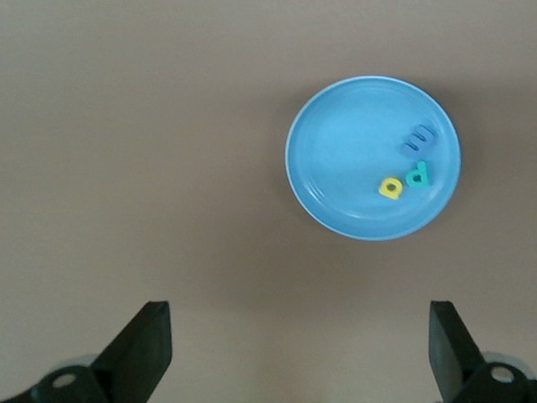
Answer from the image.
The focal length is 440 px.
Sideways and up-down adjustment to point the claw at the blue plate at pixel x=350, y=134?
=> 1.3 in right, 1.7 in up
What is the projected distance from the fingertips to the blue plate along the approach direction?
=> 13.9 in
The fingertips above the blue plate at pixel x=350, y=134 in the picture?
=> no
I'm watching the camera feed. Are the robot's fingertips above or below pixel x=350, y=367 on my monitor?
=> above
